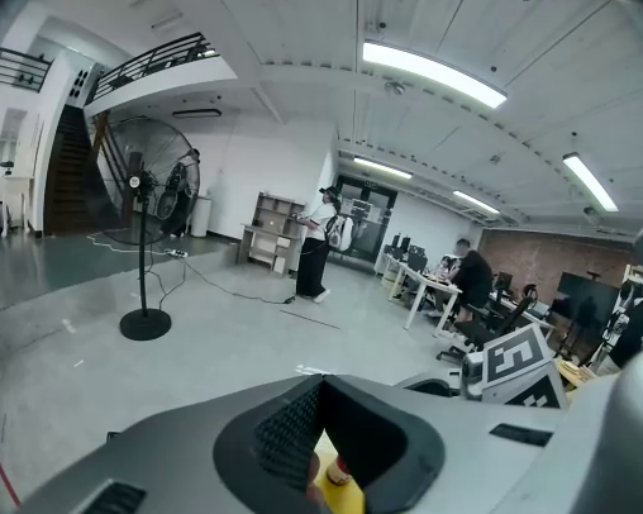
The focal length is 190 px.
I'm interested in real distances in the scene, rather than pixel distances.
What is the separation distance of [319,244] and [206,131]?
137.47 inches

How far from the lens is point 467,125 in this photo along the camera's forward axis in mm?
1787

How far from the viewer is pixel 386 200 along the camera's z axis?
4.59 m

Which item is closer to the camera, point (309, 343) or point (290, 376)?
point (290, 376)

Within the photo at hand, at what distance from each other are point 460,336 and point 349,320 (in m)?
1.79

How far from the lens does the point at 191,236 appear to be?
309.4 centimetres

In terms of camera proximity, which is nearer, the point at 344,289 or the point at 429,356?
the point at 429,356

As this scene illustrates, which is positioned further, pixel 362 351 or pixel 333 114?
pixel 333 114

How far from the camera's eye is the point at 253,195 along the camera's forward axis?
3.38 m

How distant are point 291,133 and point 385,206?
2761 millimetres

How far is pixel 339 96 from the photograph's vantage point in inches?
90.23

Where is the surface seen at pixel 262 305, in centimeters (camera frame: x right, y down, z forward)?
(-68.1, 55.5, 210.1)

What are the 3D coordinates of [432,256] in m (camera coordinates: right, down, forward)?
(2.892, -0.053, 4.565)

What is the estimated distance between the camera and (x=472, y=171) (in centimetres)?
287.8

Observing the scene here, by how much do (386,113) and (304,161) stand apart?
5.072 feet

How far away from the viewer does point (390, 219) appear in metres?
4.61

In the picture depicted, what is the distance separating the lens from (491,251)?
4.03m

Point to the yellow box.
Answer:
(349, 504)
